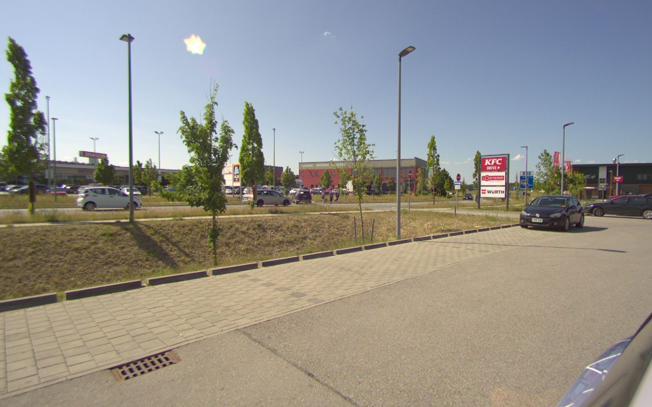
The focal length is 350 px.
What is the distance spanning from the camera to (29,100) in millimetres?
14335

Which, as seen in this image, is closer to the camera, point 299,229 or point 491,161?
point 299,229

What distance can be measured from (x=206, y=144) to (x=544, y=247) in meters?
10.6

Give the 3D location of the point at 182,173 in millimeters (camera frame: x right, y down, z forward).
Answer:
(-4723, -954, 11306)

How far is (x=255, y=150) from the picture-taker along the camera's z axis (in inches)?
879

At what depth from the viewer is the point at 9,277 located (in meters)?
9.26

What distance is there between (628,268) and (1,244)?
1603 cm

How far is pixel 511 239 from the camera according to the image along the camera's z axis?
11.6 metres

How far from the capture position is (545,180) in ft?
112

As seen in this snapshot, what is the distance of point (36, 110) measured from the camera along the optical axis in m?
14.3

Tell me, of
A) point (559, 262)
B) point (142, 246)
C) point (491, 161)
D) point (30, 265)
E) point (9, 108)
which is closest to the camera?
point (559, 262)

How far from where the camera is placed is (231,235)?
14782 mm

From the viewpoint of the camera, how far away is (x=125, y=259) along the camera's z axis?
1136 cm

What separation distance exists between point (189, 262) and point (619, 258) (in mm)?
12644

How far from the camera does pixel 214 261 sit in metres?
13.1

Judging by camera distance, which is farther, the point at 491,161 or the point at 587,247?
the point at 491,161

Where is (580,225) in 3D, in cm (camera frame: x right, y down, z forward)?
(1189, 96, 1639)

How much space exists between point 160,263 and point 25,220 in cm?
673

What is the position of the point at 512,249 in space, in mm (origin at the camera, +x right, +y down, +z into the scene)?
(5136, 1205, 9648)

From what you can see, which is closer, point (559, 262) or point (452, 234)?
point (559, 262)

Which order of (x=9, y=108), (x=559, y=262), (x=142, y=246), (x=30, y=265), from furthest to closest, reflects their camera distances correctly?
(x=9, y=108), (x=142, y=246), (x=30, y=265), (x=559, y=262)

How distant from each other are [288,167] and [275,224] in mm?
39242

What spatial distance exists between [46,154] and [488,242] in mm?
17901
